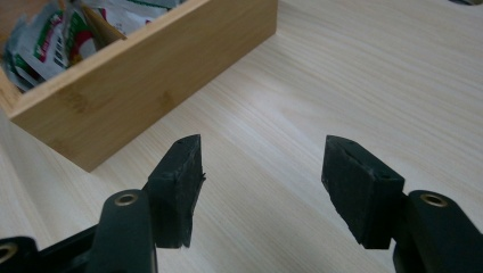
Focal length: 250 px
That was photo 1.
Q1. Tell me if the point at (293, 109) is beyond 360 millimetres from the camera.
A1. Nope

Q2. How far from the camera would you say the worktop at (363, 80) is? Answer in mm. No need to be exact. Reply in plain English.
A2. The distance between the lens and the worktop at (363, 80) is 230 millimetres.

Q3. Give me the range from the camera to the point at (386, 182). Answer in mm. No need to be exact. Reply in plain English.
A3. Measured from the camera, the point at (386, 182) is 67 millimetres away.

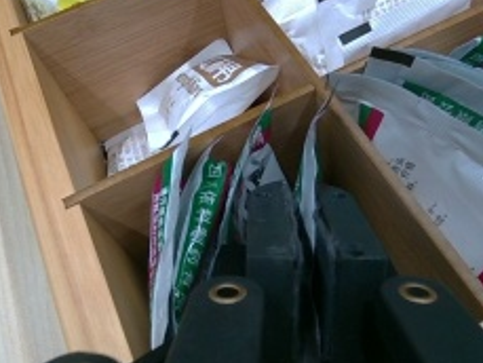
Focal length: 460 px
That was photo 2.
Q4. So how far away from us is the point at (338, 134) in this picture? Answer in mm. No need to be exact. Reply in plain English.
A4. The distance between the lens and the point at (338, 134) is 118 millimetres.

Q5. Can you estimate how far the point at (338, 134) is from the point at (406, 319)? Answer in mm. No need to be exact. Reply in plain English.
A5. The distance from the point at (406, 319) to the point at (338, 134) is 66 millimetres.

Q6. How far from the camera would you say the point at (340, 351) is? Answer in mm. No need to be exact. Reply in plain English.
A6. The point at (340, 351) has a depth from the camera of 75 millimetres.

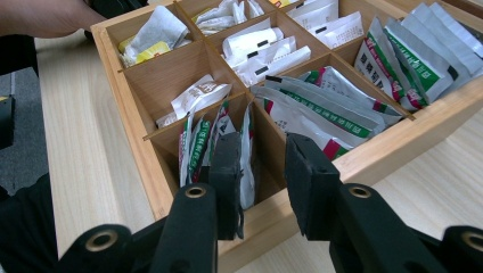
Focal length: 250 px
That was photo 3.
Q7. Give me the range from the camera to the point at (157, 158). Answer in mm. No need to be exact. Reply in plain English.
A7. Judging by eye, the point at (157, 158) is 140 millimetres from the camera.

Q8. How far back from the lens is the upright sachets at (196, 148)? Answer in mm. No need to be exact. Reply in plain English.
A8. The camera sees the upright sachets at (196, 148) at a depth of 136 millimetres.

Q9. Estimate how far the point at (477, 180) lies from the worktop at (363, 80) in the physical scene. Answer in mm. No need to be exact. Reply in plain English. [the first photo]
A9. As the crow flies, the worktop at (363, 80) to the point at (477, 180) is 114 millimetres.

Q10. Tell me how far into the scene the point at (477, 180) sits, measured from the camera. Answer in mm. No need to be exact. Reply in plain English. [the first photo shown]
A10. Seen from the camera, the point at (477, 180) lies at a depth of 173 millimetres.

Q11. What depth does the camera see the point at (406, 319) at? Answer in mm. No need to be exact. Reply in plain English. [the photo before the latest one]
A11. The estimated depth of the point at (406, 319) from the camera is 61 millimetres.

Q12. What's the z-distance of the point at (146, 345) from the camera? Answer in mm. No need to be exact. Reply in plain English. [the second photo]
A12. The point at (146, 345) has a depth from the camera of 108 millimetres.

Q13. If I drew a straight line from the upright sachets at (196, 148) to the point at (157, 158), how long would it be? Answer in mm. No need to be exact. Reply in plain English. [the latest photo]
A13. Measured in 3D, the distance from the upright sachets at (196, 148) to the point at (157, 158) is 24 millimetres.

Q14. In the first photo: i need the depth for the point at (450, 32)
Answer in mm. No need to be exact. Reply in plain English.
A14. The point at (450, 32) sits 258 millimetres from the camera.

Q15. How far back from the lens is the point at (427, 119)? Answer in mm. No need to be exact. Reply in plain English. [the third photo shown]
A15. Seen from the camera, the point at (427, 119) lies at a depth of 140 millimetres.

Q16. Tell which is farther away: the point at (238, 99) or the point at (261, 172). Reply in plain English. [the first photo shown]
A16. Between the point at (238, 99) and the point at (261, 172), the one lying at greater depth is the point at (238, 99).

